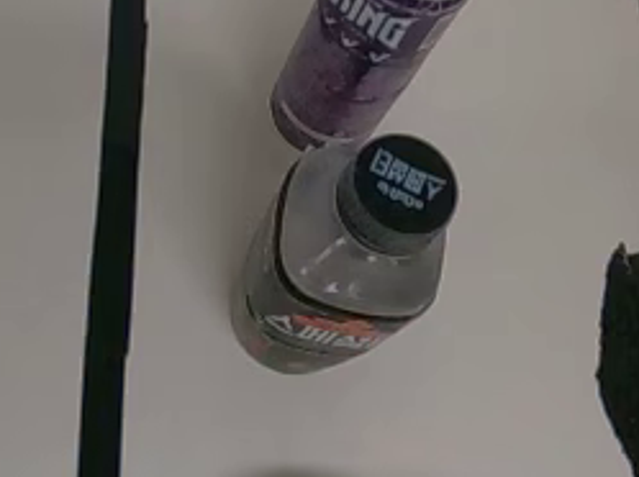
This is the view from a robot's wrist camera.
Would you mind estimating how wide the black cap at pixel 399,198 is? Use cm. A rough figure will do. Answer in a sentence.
In reality, the black cap at pixel 399,198 is 4 centimetres wide.
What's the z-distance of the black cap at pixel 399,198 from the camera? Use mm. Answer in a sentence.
The depth of the black cap at pixel 399,198 is 345 millimetres.
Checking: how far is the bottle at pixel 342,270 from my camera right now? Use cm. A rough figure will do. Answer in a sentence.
In this image, the depth of the bottle at pixel 342,270 is roughly 37 centimetres.
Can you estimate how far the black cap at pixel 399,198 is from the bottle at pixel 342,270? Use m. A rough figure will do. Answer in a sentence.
The distance from the bottle at pixel 342,270 to the black cap at pixel 399,198 is 0.04 metres.
